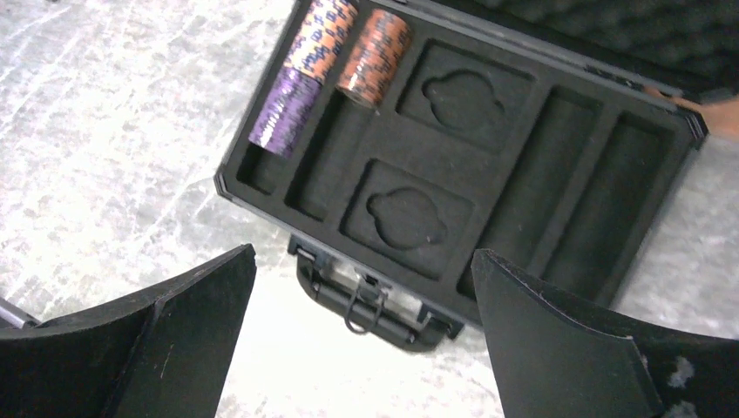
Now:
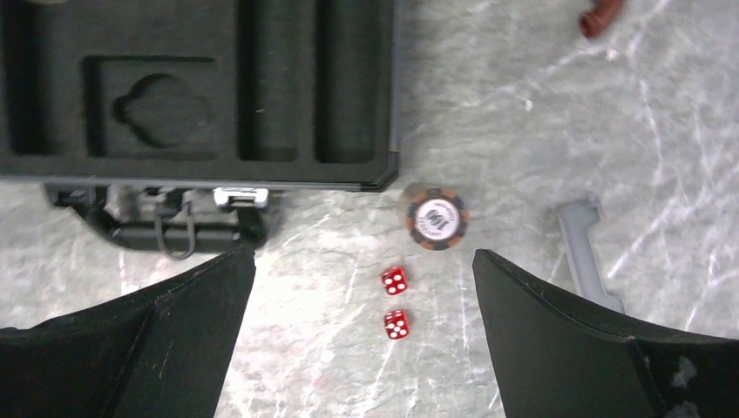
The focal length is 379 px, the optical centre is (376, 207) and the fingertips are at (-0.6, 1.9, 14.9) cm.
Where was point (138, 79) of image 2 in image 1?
[399, 187]
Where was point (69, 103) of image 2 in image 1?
[345, 186]
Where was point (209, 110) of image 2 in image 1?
[443, 232]
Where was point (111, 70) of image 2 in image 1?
[379, 171]
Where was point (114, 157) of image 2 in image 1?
[352, 236]
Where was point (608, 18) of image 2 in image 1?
out of view
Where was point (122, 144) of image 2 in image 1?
[362, 229]
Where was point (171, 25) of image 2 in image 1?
[451, 165]
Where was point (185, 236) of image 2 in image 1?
[368, 316]
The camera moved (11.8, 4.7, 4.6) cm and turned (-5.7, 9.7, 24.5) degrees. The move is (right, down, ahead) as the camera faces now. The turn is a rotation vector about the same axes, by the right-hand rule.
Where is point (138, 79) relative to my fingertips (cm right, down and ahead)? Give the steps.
Same point in image 1: (399, 187)
Lens distortion: small
Corrected for the turn = (399, 187) rotated by (5.7, -9.7, -24.5) degrees = (318, 155)
Parallax in x = 318 - 138 = 180 px
Pixels from centre = 318 - 376 = -58 px
Depth = (focal length × move right - pixels from centre × move ahead) / parallax = (379 × 11.8 - (-58) × 4.6) / 180 = (4472.2 - (-266.8)) / 180 = 4739 / 180 = 26.3 cm
Right of the camera ≈ -16.7 cm
Down from the camera ≈ -9.0 cm
Offset = (right, down, depth) - fingertips = (-16.7, -9.0, 26.3) - (-0.6, 1.9, 14.9) = (-16.1, -10.9, 11.4) cm
Between the fingers? no
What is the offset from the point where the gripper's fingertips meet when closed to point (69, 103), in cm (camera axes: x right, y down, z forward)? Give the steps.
Same point in image 1: (345, 186)
Lens distortion: small
Corrected for the turn = (345, 186) rotated by (5.7, -9.7, -24.5) degrees = (266, 177)
Parallax in x = 266 - 69 = 197 px
Pixels from centre = 266 - 376 = -110 px
Depth = (focal length × move right - pixels from centre × move ahead) / parallax = (379 × 11.8 - (-110) × 4.6) / 197 = (4472.2 - (-506)) / 197 = 4978.2 / 197 = 25.3 cm
Right of the camera ≈ -20.8 cm
Down from the camera ≈ -7.0 cm
Offset = (right, down, depth) - fingertips = (-20.8, -7.0, 25.3) - (-0.6, 1.9, 14.9) = (-20.2, -8.9, 10.4) cm
Between the fingers? no
